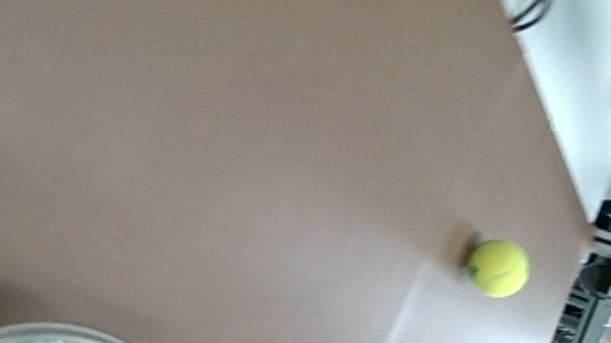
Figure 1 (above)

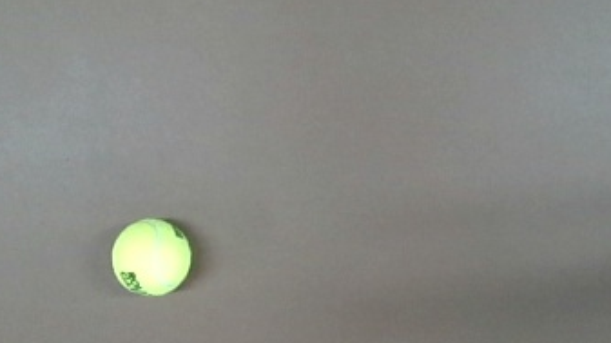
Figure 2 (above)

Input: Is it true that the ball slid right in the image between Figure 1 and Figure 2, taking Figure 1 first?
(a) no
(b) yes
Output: a
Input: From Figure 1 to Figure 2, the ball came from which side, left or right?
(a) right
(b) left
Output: a
